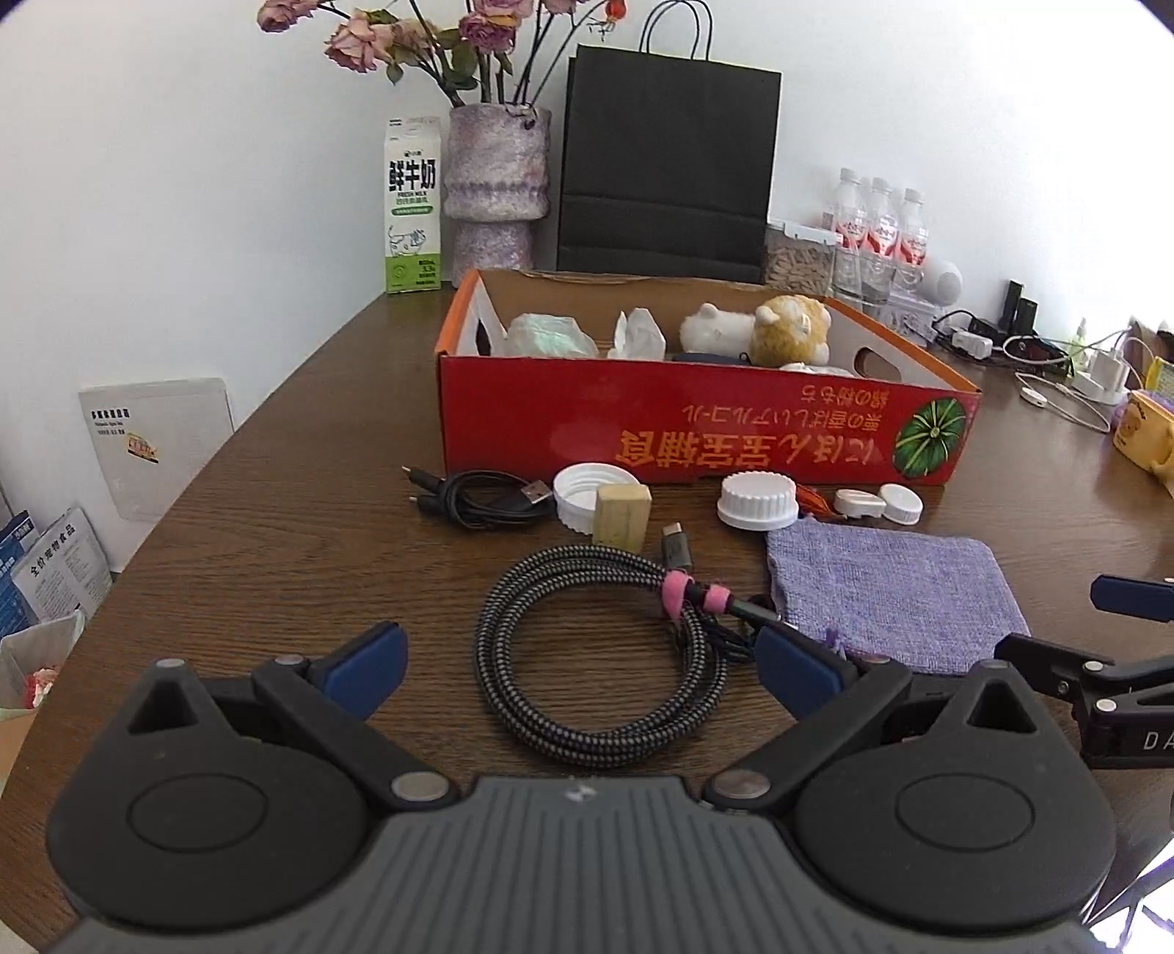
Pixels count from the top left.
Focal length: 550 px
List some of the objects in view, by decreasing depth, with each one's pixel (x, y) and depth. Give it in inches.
clear plastic bottle: [911, 250], 26.3 in
clear plastic bottle: [880, 241], 26.2 in
clear plastic bottle: [849, 213], 25.6 in
black paper bag: [668, 161], 22.2 in
milk carton: [412, 150], 21.8 in
stone flower vase: [496, 166], 21.6 in
plush toy: [712, 330], 16.5 in
plush toy: [787, 329], 13.8 in
red cardboard box: [909, 418], 11.1 in
white plastic bottle cap: [904, 506], 10.8 in
white plastic bottle cap: [854, 503], 10.5 in
white plastic bottle cap: [575, 487], 10.2 in
white plastic bottle cap: [756, 501], 9.8 in
black USB cable: [455, 498], 9.7 in
small wooden block: [621, 515], 9.1 in
purple cloth: [928, 604], 8.5 in
coiled black braided cable: [543, 574], 8.3 in

